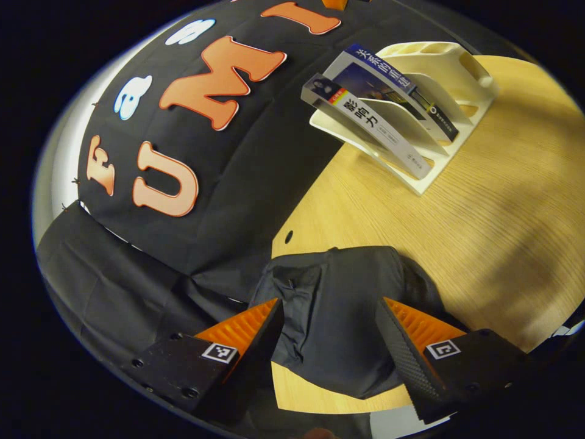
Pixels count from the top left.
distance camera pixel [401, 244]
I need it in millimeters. 270 millimeters
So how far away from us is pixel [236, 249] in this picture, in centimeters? 92.5 centimeters
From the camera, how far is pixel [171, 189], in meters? 0.680 meters
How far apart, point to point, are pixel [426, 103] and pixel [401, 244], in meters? 0.278 meters
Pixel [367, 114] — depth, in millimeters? 219 millimeters
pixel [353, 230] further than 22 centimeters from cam Yes
